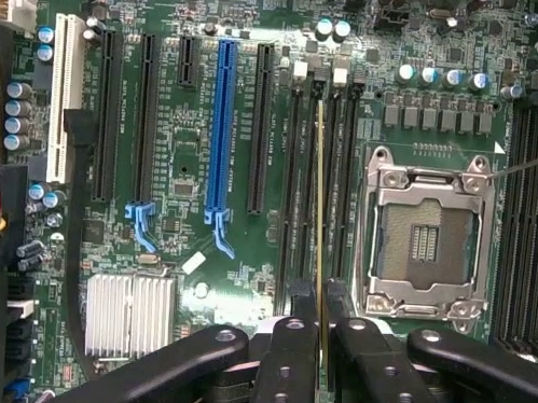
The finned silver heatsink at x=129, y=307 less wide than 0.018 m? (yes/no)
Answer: no
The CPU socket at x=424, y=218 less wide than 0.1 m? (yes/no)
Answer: yes
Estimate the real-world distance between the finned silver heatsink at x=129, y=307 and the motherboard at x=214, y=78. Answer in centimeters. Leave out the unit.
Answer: 13.2
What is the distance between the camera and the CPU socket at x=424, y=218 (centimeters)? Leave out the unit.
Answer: 23.6
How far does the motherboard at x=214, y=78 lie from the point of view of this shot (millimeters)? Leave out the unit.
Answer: 231
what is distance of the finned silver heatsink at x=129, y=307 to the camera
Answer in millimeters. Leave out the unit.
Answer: 228
